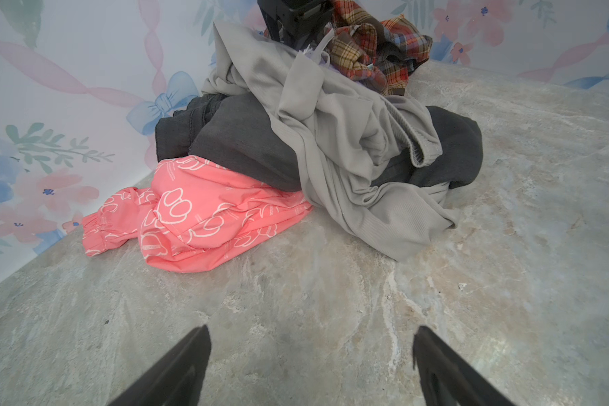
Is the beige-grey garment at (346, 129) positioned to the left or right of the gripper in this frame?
Right.
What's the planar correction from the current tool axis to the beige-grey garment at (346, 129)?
Right 4.3 cm / up 4.7 cm.
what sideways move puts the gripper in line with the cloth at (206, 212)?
Left 12.2 cm.
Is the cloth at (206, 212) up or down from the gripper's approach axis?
Down.
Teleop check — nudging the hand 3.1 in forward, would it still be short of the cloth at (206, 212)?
Yes.
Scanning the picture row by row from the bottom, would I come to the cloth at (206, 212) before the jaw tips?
No.
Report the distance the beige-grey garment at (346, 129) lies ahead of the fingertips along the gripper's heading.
20.3 cm.
